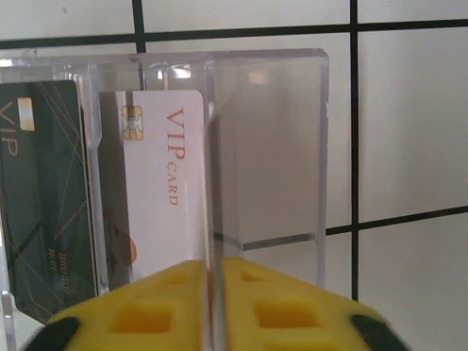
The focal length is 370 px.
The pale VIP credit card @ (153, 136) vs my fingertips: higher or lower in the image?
Higher.
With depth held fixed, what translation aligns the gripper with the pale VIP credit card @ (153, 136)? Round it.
2cm to the left / 2cm up.
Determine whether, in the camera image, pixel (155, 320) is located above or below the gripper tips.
Below.
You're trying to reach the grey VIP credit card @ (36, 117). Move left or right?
Left.
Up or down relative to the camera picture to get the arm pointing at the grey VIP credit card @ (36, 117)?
Up.
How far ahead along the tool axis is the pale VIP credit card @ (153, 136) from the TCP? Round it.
4cm.
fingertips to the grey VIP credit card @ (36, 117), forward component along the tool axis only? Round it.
4cm.
